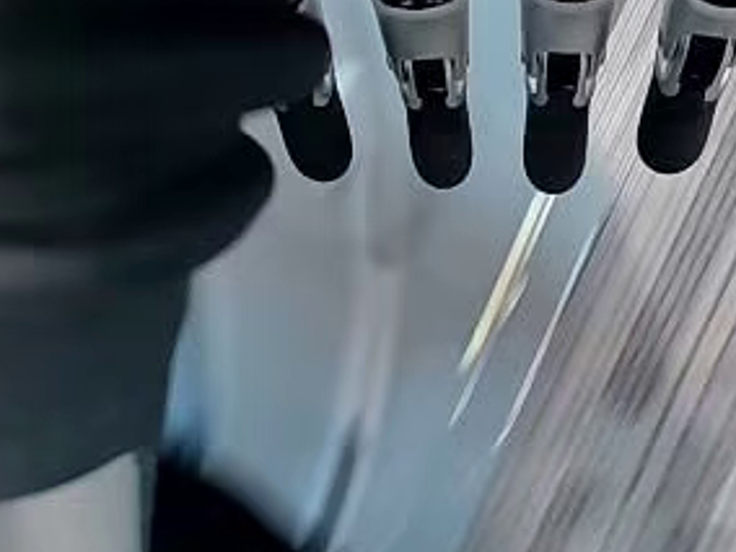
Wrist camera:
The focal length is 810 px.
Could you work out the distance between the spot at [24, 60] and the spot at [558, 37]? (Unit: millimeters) 126
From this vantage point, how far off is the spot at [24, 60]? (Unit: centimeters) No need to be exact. 5
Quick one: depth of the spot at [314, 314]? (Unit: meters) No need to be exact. 0.24
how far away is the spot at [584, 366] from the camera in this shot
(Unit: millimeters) 467
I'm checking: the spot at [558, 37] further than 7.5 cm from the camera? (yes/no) yes
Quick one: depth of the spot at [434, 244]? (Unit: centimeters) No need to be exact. 29
